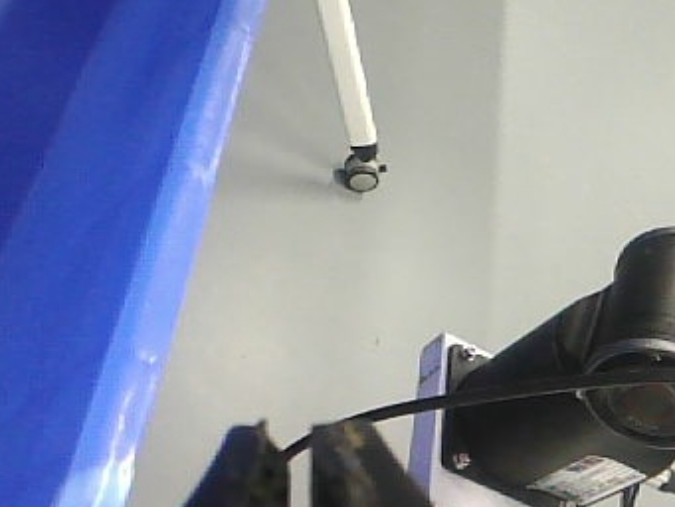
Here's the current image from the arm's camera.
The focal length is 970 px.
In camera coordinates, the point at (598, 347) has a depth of 43 cm.
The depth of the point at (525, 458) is 50 cm.
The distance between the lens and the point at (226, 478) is 10 cm.
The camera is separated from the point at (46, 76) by 46 cm.
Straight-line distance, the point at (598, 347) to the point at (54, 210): 24 cm.
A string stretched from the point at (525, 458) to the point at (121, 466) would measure 32 cm.
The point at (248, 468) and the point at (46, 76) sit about 40 cm from each other.
